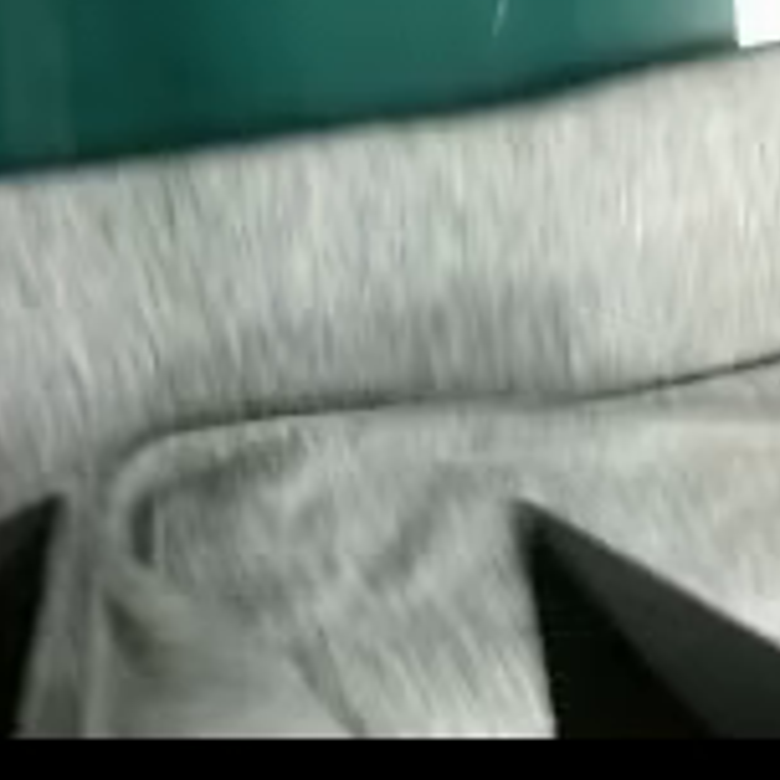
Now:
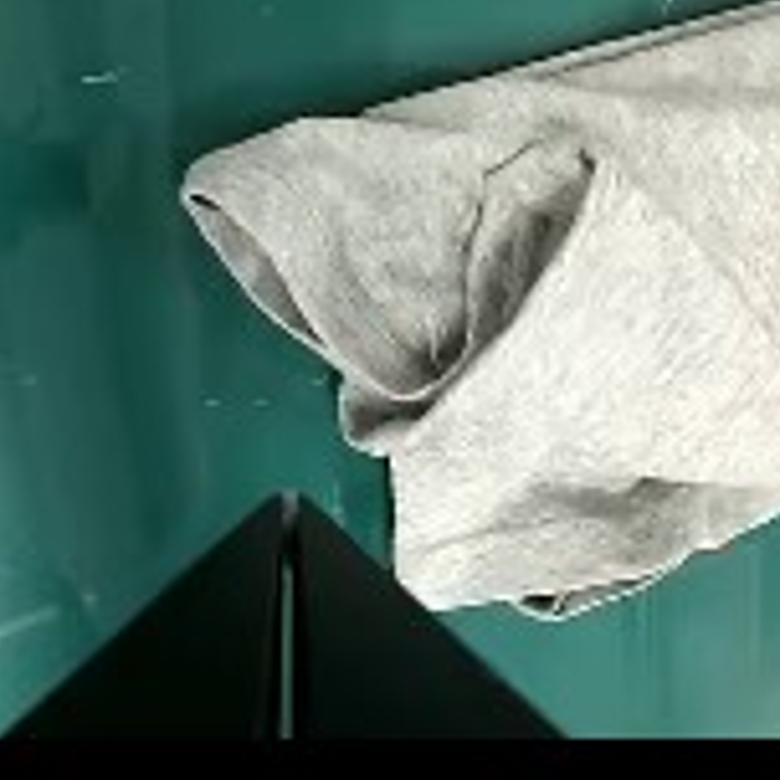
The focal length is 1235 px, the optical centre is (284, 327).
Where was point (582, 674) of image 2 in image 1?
out of view
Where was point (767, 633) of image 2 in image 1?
out of view
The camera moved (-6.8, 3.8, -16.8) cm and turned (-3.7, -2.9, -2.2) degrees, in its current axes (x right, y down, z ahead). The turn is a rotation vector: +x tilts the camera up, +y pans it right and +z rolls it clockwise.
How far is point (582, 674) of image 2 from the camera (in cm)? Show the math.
In image 1: out of view, so can't triangulate
Depth: about 41.6 cm
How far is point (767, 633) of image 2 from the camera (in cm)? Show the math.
In image 1: out of view, so can't triangulate
Depth: about 43.4 cm
